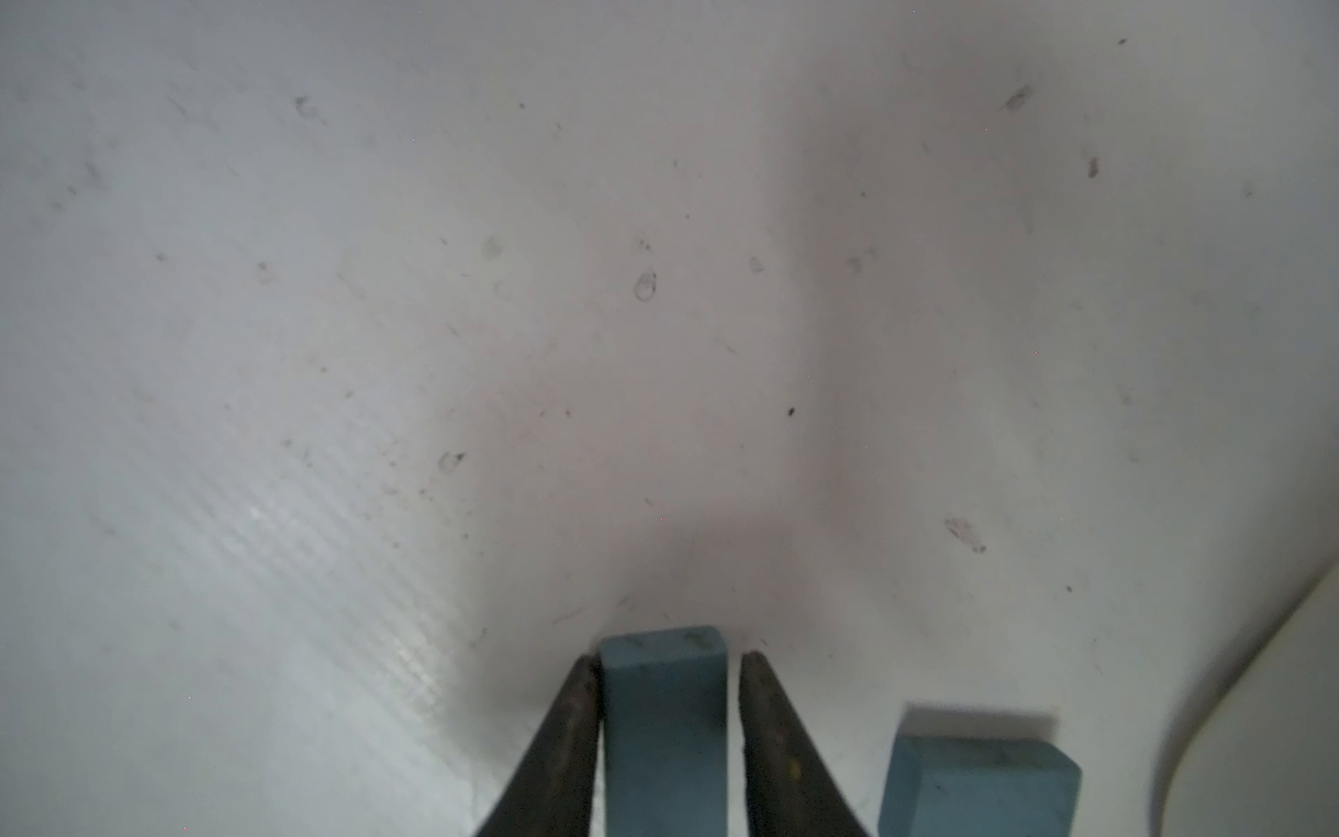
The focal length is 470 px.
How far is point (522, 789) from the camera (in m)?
0.063
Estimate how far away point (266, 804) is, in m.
0.079
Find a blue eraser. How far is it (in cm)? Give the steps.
Pixel: (662, 667)
Edges: (604, 731), (726, 731)
Apparent span = 726 - 604 = 122 px
Physical span ≈ 2.1 cm
Depth = focal length × physical span / apparent span = 470 × 2.1 / 122 = 8.1 cm
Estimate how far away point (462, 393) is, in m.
0.078
